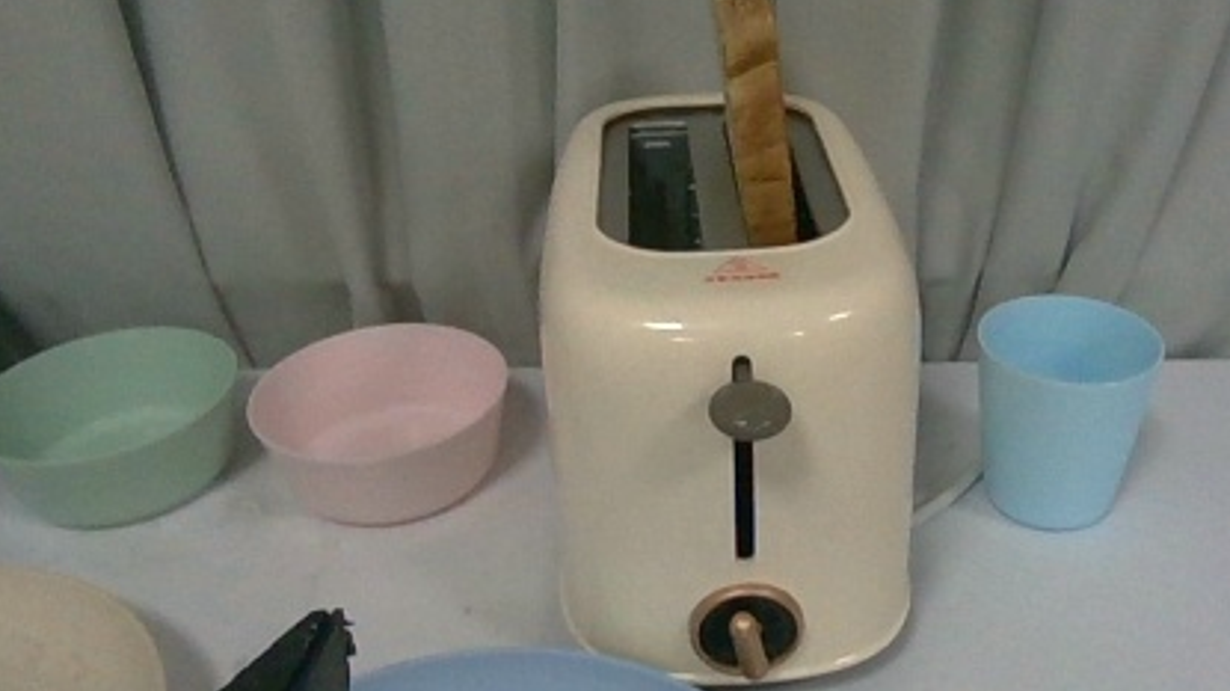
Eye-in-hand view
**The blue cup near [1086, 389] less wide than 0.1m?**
yes

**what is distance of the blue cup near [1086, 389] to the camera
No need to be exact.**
about 0.46m

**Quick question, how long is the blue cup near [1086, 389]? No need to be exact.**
about 0.10m

